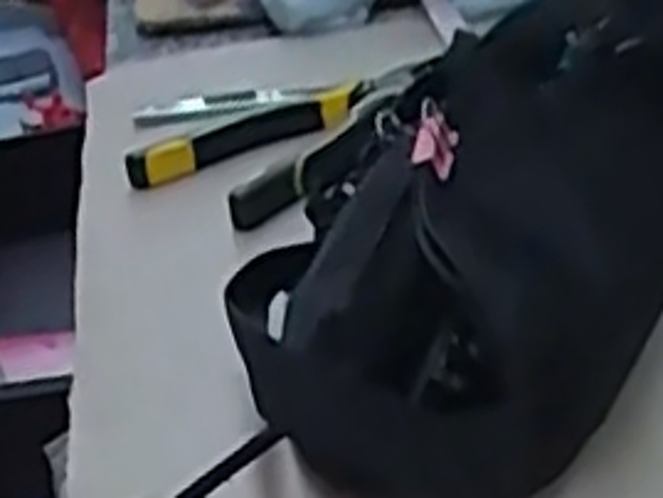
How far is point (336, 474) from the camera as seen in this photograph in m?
0.472

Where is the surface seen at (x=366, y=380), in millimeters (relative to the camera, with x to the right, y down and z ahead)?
(11, 42, 469)

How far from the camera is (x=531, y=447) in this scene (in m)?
0.445

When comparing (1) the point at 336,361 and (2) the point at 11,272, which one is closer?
(1) the point at 336,361

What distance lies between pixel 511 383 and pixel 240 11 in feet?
1.860

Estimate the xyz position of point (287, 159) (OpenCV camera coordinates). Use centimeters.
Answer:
(-2.1, -4.3, 71.2)

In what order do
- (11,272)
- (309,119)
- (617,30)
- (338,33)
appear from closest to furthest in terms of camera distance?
(617,30), (309,119), (338,33), (11,272)

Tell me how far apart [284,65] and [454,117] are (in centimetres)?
41.4

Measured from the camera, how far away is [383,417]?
46.5 cm

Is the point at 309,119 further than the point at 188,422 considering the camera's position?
Yes

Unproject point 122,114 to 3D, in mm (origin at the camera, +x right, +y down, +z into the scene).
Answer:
(-113, -72, 790)

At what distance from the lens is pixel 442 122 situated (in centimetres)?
49.8

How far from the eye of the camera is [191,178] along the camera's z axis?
71.4 cm

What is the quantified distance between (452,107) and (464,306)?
0.084 metres

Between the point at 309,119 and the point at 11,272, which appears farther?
the point at 11,272

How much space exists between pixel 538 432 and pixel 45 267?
622mm

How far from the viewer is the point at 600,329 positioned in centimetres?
45.8

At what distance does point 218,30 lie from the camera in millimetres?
939

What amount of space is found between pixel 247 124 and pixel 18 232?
0.289 metres

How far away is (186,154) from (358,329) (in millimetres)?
263

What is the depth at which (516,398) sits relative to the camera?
1.432ft

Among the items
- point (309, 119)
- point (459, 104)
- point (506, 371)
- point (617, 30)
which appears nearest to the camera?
point (506, 371)

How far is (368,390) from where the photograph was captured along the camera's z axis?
1.535 feet
